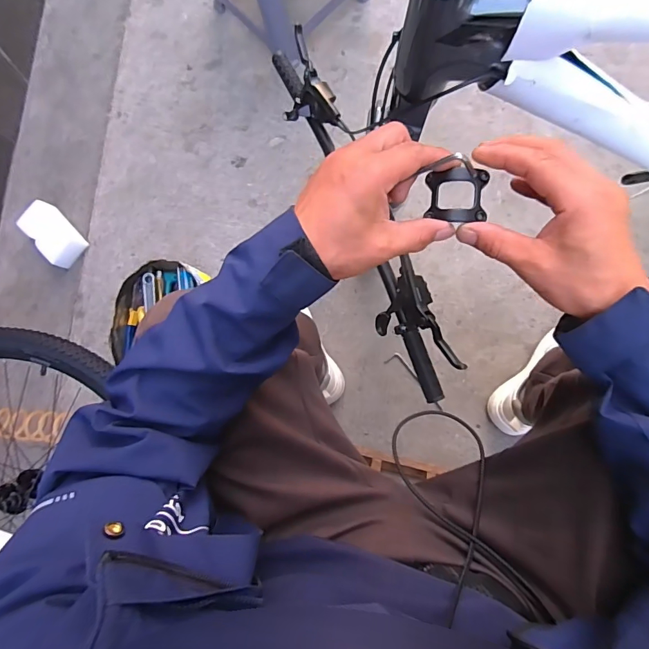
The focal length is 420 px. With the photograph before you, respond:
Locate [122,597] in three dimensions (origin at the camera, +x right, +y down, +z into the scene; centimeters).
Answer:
(-9.1, 12.3, 18.8)

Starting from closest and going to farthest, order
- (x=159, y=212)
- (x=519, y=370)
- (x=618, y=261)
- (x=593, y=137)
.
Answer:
1. (x=618, y=261)
2. (x=593, y=137)
3. (x=519, y=370)
4. (x=159, y=212)

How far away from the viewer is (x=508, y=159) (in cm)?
31.4

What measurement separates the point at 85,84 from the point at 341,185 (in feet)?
3.649

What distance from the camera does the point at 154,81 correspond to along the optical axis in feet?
3.378

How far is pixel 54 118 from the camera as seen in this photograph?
1077 millimetres

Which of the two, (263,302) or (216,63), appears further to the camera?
(216,63)

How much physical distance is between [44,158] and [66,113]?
0.129 meters

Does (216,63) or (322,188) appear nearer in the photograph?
(322,188)

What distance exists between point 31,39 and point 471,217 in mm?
1316

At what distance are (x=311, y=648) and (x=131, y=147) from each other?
1.104m

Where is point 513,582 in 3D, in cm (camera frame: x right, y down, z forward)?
(18.7, 25.5, 41.3)

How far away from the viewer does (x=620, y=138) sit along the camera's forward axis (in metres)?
0.500

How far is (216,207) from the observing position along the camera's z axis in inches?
38.84

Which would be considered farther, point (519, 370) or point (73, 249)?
point (73, 249)

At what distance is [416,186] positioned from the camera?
0.950 meters

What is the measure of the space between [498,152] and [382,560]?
15.75 inches

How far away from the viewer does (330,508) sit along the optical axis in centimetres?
48.9

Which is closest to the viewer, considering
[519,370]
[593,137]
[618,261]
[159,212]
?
[618,261]

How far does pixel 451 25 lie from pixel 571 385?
37.2 centimetres

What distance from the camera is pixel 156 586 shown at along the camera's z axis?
0.212m

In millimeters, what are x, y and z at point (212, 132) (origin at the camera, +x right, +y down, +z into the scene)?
(-270, -463, 1009)

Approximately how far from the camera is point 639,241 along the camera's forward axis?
2.807 ft
